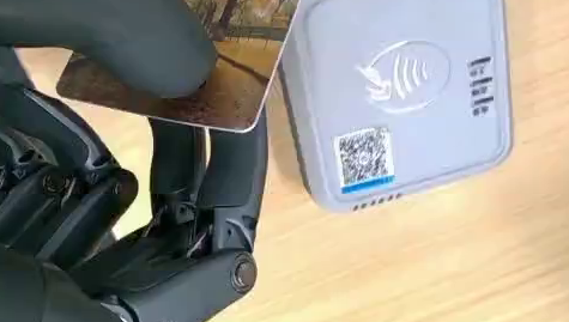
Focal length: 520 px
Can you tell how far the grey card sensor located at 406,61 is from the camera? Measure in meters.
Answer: 0.202
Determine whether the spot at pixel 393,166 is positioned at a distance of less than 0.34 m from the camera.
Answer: Yes
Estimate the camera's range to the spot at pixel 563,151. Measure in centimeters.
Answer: 26.6
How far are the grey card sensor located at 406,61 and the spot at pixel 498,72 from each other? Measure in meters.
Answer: 0.038
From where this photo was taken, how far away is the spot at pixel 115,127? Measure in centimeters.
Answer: 22.2
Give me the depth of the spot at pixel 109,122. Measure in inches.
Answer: 8.7
